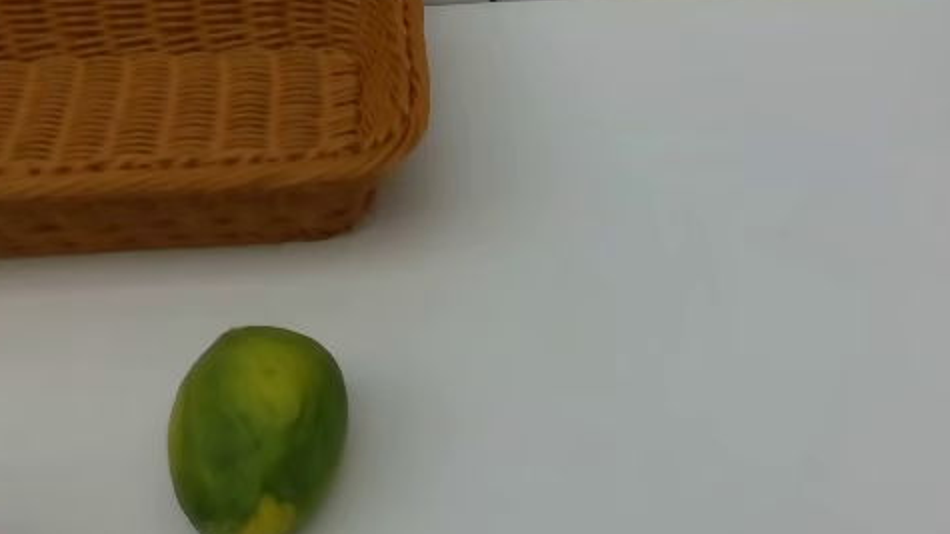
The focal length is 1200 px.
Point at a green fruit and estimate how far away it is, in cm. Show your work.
Position in the image: (259, 435)
Endpoints: (171, 416), (339, 458)
Apparent size = sqrt((339 - 171)^2 + (458 - 416)^2) = 173 px
Physical size: about 6.1 cm
Distance = focal length * physical size / apparent size = 1200 * 6.1 / 173 = 42.3 cm
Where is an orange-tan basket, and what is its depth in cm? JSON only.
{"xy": [129, 83], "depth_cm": 62.3}
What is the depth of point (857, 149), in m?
0.593
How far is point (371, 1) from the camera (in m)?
0.622
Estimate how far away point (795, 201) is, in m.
0.566
